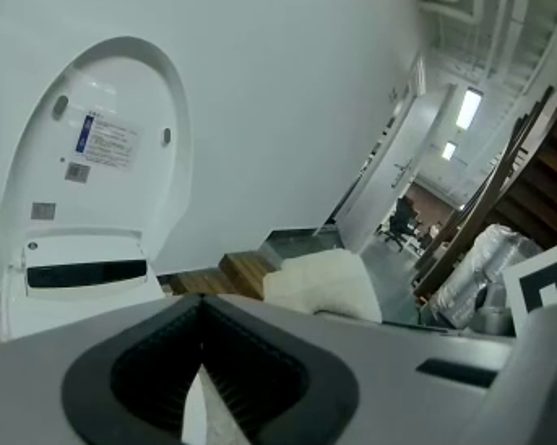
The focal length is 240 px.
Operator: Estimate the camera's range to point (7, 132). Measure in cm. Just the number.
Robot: 31.3
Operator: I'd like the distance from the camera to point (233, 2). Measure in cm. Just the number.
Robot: 56.0
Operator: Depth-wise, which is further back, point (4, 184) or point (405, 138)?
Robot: point (405, 138)
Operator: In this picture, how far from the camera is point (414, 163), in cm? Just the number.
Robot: 241.7
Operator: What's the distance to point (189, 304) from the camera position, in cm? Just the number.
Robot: 9.8
